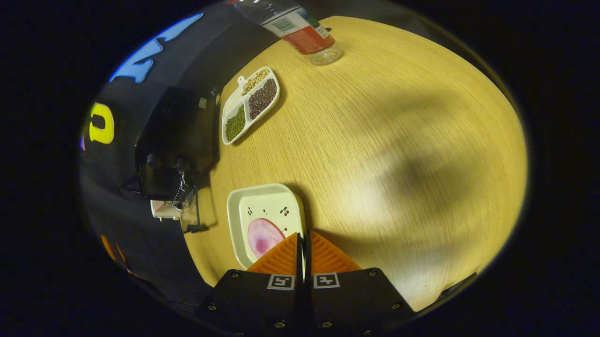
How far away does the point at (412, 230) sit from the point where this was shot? 9 centimetres.
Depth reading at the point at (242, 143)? 24 centimetres.
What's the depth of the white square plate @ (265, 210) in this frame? 18 centimetres.
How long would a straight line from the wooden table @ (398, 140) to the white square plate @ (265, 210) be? 17 centimetres.
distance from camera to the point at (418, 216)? 9 centimetres.
